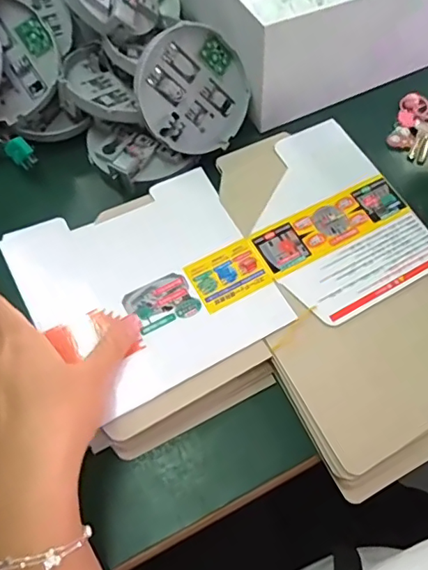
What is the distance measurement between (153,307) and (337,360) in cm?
14.2

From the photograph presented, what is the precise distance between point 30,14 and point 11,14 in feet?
0.057

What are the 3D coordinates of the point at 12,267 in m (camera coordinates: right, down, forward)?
(-0.150, -0.013, 0.399)

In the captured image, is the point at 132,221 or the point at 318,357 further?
the point at 132,221

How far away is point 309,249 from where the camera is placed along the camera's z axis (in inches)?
15.96

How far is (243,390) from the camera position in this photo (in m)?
0.379

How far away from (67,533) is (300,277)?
22.8 cm

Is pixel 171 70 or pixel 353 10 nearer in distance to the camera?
pixel 171 70

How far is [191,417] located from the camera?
0.370 m

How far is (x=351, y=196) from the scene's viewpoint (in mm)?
429

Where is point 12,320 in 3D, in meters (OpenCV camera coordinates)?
(-0.127, 0.022, 0.341)

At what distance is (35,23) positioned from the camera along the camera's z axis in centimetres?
45.7

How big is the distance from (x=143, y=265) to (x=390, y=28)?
1.302 feet

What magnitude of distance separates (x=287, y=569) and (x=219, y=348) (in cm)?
25.9

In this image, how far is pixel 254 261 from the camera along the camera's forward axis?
40.2cm

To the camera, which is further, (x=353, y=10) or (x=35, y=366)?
(x=353, y=10)

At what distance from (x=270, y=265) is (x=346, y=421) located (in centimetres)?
13.0

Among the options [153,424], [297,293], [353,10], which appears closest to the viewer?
[153,424]

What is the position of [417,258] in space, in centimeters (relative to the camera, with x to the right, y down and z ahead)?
(16.6, -2.1, 40.2)

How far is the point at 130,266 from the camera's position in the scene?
0.407m

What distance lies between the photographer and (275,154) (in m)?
0.450

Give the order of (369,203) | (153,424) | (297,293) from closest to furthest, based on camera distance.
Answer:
(153,424)
(297,293)
(369,203)

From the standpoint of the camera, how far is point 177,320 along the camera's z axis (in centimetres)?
38.3
